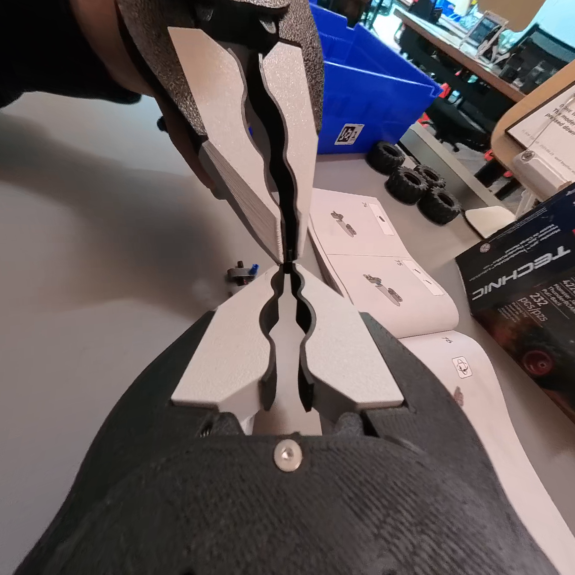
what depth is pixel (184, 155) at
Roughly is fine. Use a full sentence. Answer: Pixel (184, 155) appears at a camera distance of 5 inches.
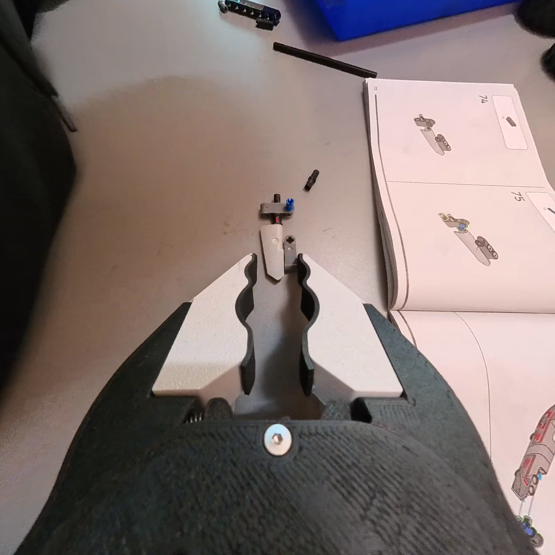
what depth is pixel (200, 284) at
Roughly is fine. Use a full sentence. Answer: Pixel (200, 284) appears at a camera distance of 6 inches.
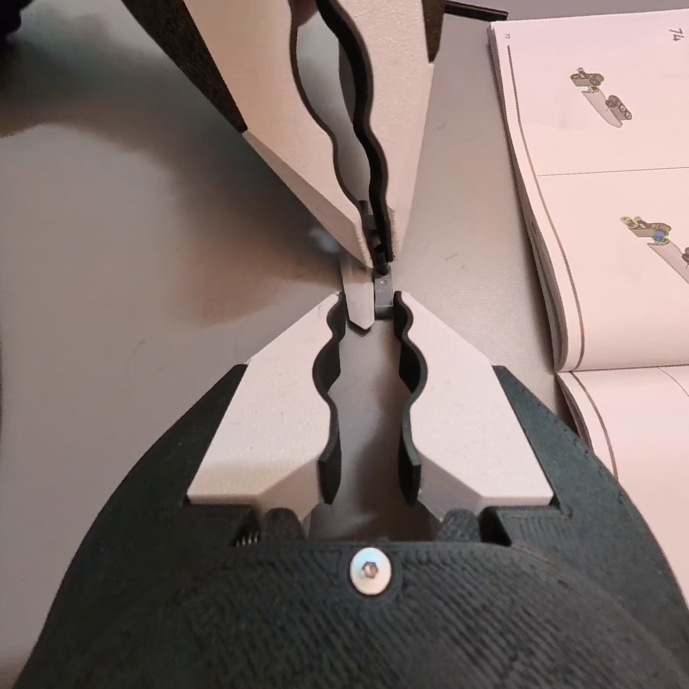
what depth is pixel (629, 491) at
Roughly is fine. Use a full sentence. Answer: Pixel (629, 491) appears at a camera distance of 5 inches.
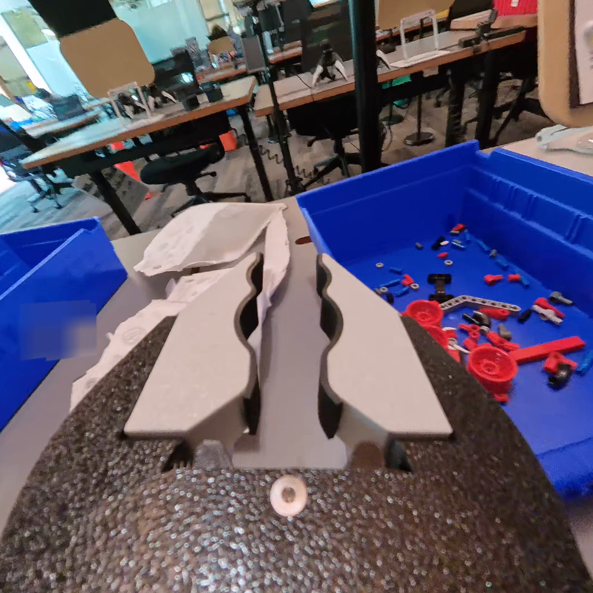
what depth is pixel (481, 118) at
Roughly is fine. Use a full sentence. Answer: Pixel (481, 118) appears at a camera distance of 69 inches.
